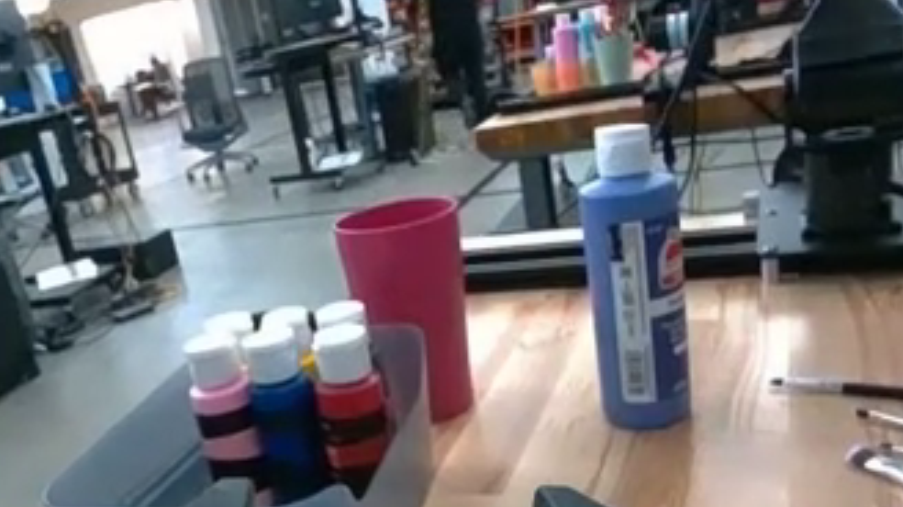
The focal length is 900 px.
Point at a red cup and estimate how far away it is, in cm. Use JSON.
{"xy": [403, 235], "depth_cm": 51.1}
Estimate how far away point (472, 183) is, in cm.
462.2
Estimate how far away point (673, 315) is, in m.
0.480
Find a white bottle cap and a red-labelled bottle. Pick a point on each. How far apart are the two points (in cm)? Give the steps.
White bottle cap: pixel (273, 359), depth ~ 44.4 cm
Red-labelled bottle: pixel (348, 389), depth ~ 43.2 cm
Offset in the image plane ~ 3.9 cm
Depth offset = 44.4 - 43.2 = 1.2 cm
Total distance = sqrt(offset in the image plane**2 + depth offset**2) = sqrt(3.9**2 + 1.2**2) = 4.1 cm
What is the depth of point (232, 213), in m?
5.406
